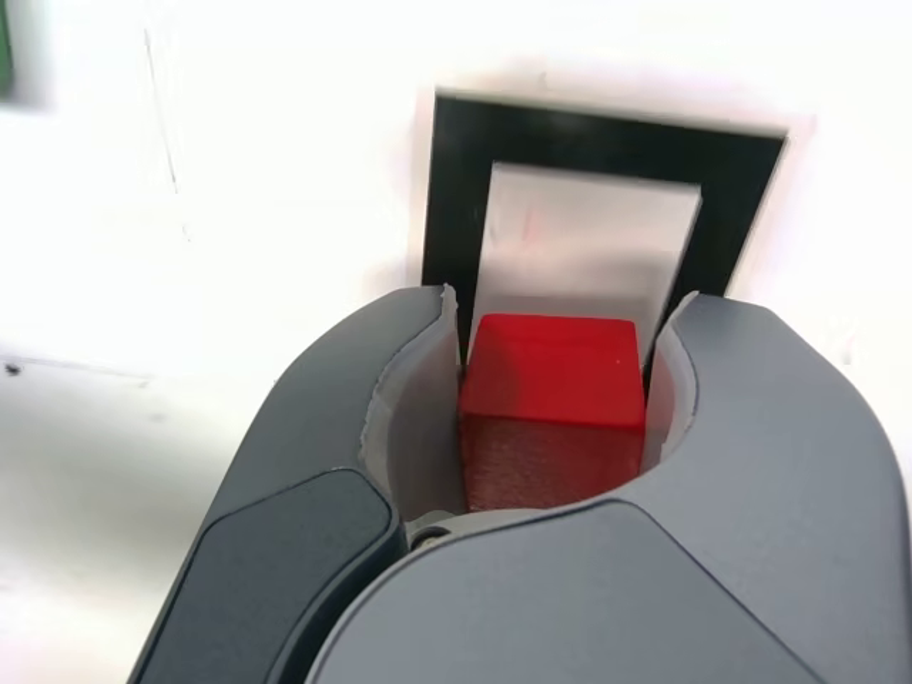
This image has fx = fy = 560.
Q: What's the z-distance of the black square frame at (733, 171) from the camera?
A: 6.2 inches
